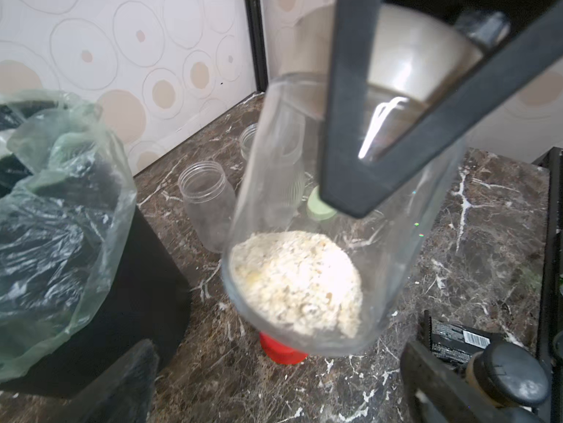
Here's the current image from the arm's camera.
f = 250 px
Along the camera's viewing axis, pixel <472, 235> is 38.8 cm out.
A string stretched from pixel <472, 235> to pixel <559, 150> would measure 30.8 cm.
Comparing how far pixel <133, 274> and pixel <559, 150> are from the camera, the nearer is pixel <133, 274>.
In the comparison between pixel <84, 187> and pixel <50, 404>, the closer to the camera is pixel <84, 187>.
